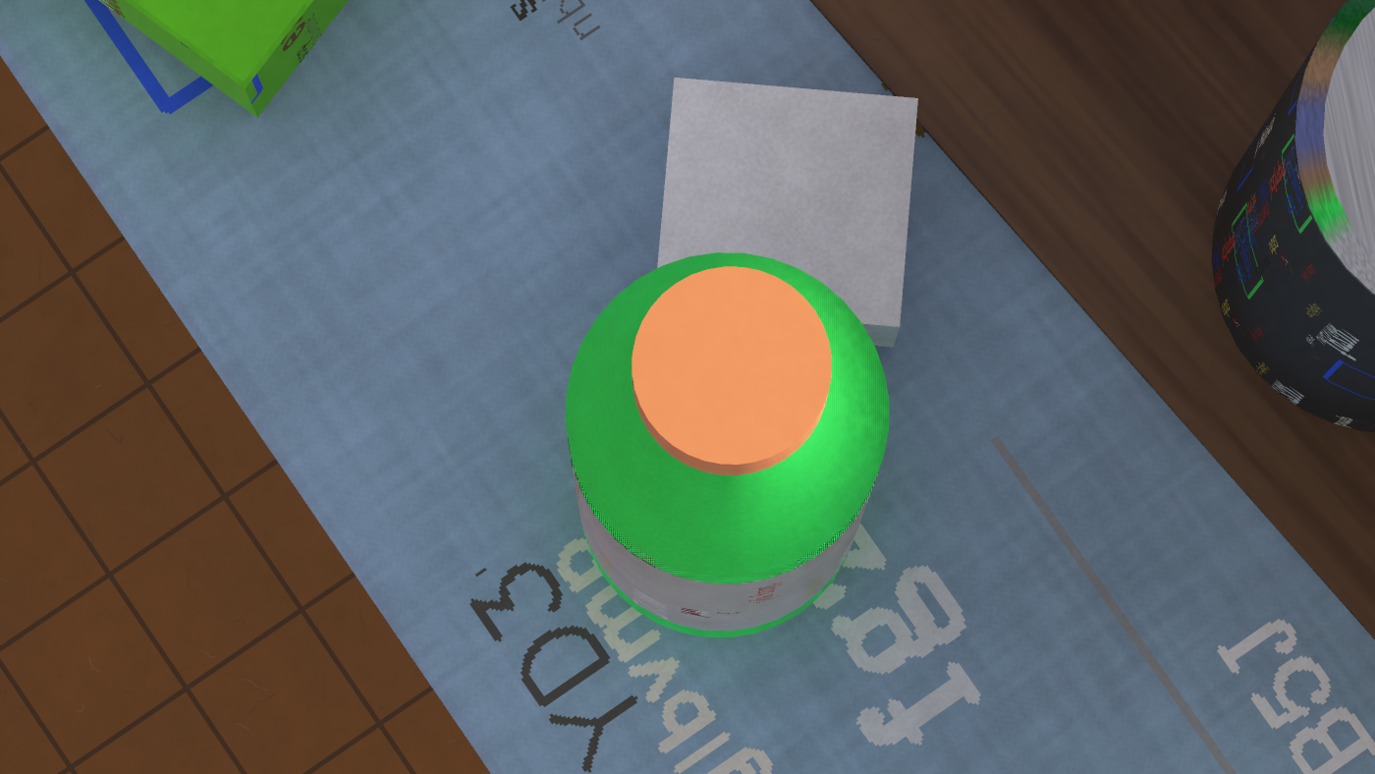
Checking: how far is the point at (803,571) from my camera right now in inches?
Answer:
29.8 inches
Tell me if the bottle seen at (725,441) is farther away than the block seen at (796,186).
Answer:
nope
What's the distance to the point at (1233,216) from the camera position in inches?
Answer:
32.0 inches
